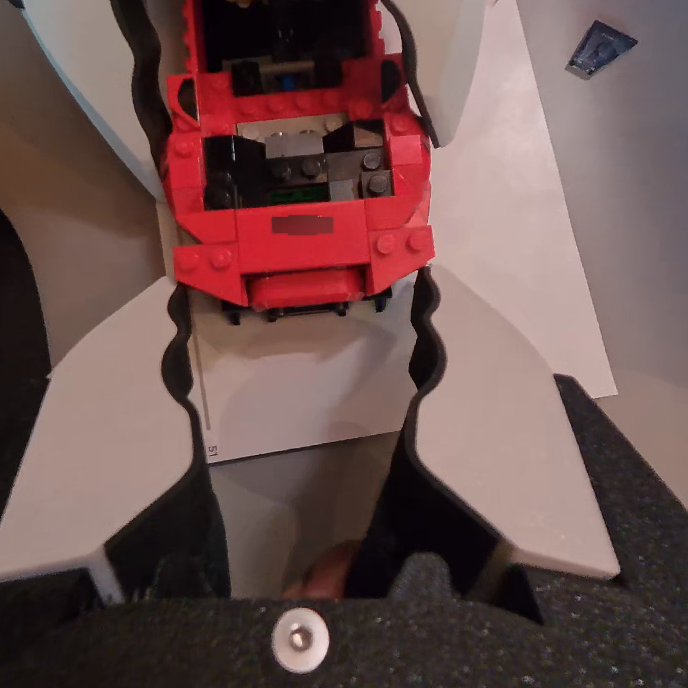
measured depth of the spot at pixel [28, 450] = 7.3 cm
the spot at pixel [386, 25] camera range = 15.4 cm
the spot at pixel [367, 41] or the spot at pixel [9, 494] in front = the spot at pixel [9, 494]
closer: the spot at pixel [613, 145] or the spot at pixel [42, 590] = the spot at pixel [42, 590]
